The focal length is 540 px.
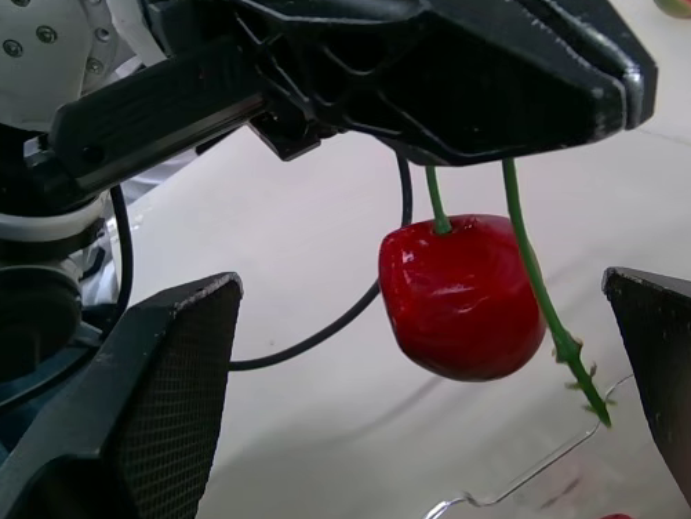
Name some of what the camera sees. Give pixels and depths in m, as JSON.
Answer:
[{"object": "green stem", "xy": [537, 275], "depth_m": 0.092}]

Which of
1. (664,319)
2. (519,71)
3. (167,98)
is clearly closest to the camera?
(519,71)

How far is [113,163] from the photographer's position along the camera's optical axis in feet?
0.356

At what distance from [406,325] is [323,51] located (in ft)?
0.155

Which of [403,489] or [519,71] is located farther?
[403,489]

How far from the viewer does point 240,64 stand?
0.109 metres

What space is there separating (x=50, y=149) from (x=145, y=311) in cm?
5.1

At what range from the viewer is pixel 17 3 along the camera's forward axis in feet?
0.526

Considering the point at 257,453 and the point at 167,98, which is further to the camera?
the point at 257,453

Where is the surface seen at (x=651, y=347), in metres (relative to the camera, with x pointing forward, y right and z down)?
(0.083, 0.049, 0.014)

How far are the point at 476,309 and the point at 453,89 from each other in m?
0.040

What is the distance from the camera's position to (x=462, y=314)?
3.53 inches

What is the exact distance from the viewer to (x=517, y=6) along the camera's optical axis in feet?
0.192

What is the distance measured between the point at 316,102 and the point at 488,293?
0.043 m

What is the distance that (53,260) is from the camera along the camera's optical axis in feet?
0.791

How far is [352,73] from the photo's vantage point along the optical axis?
7.4cm

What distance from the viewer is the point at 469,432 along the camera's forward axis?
10.31 inches

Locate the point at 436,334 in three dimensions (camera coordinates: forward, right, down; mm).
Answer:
(92, 15, 13)
